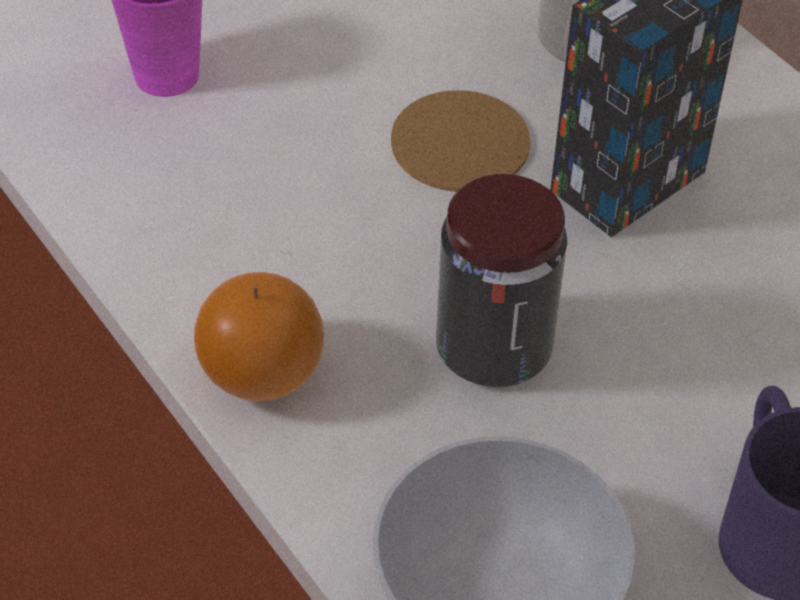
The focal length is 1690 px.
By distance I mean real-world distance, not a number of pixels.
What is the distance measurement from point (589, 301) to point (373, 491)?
206mm

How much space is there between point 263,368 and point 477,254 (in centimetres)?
14.6

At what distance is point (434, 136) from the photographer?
120.1cm

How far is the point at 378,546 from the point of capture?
0.928 metres

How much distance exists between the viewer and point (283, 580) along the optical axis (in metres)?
1.834

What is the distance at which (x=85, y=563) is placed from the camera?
1844mm

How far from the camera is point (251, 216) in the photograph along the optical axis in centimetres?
115.4

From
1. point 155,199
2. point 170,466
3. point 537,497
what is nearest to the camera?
point 537,497

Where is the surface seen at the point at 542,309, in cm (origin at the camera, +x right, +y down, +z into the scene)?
(8.5, 0.6, 101.1)

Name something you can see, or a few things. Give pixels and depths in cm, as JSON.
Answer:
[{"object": "jar", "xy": [500, 279], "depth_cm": 98.1}, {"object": "mug", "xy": [756, 516], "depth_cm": 92.6}]

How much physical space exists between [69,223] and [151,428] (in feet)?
2.759

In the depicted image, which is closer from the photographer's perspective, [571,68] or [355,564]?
[355,564]

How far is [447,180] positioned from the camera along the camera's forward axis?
3.850 feet

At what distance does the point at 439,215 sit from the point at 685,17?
8.74 inches

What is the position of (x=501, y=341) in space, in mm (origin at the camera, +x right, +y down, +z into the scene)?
(61, 25, 1021)

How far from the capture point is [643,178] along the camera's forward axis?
3.690 feet

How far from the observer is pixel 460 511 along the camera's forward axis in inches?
38.86

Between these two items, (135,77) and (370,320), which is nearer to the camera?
(370,320)
